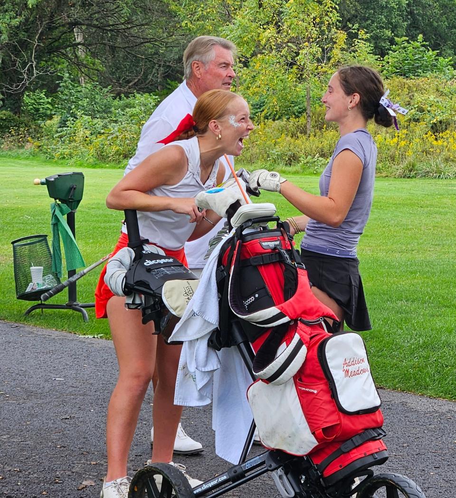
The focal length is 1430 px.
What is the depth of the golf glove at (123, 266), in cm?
621.5
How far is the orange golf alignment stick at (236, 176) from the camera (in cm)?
573.8
